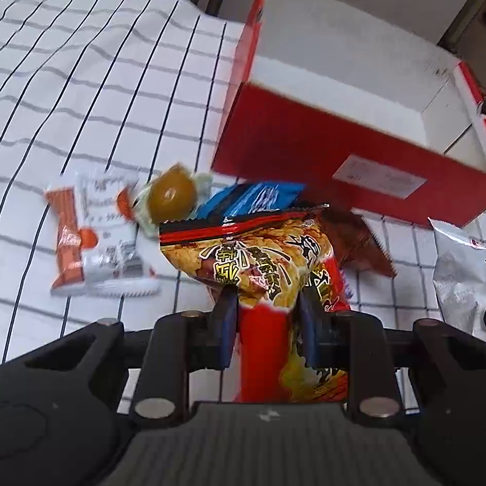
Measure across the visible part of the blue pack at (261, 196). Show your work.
Real span ≈ 8.9 cm
Edge pixels: (193, 212), (304, 187)
Apparent span = √((304 - 193)² + (212 - 187)²) = 114 px
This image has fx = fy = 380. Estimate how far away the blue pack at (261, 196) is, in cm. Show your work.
Distance = focal length · real span / apparent span = 380 · 8.9 / 114 = 29.7 cm
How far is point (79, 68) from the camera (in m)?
0.351
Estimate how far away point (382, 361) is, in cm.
7.5
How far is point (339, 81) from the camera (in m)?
0.484
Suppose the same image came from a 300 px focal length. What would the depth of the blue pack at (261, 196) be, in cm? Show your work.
Distance = focal length · real span / apparent span = 300 · 8.9 / 114 = 23.4 cm
